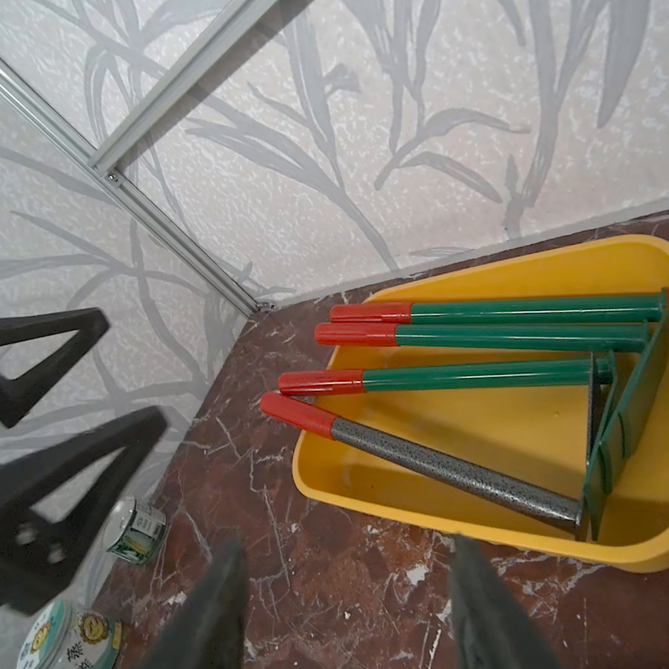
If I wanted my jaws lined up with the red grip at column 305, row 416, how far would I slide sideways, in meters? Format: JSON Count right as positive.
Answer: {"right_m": -0.046}
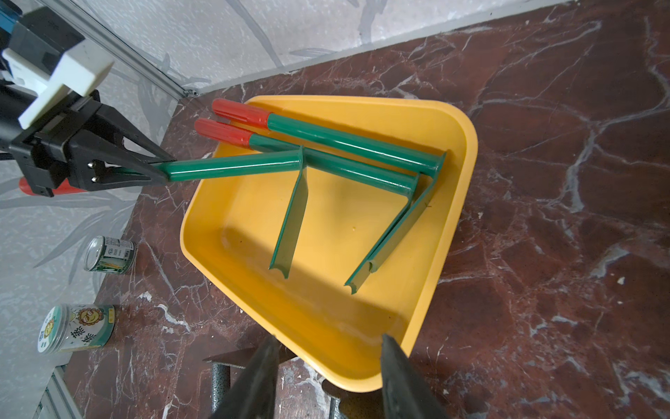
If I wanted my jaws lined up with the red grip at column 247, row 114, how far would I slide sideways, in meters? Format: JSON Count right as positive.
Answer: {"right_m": -0.117}
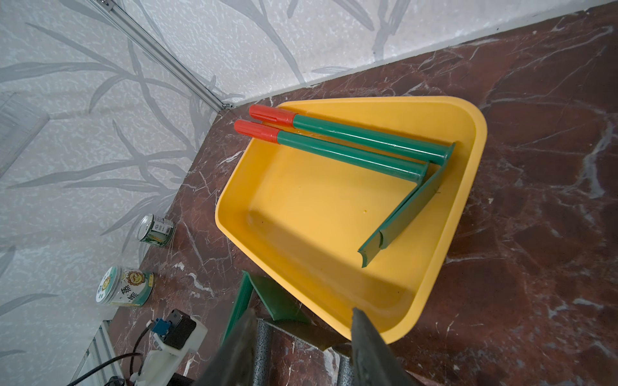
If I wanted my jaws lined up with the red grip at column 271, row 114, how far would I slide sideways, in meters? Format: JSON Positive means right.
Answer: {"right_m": -0.058}
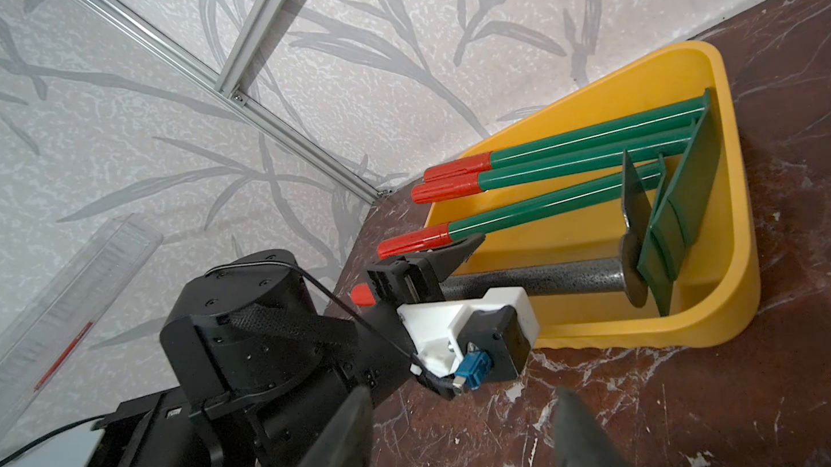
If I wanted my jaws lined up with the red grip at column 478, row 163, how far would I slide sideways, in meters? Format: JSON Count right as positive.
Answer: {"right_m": 0.019}
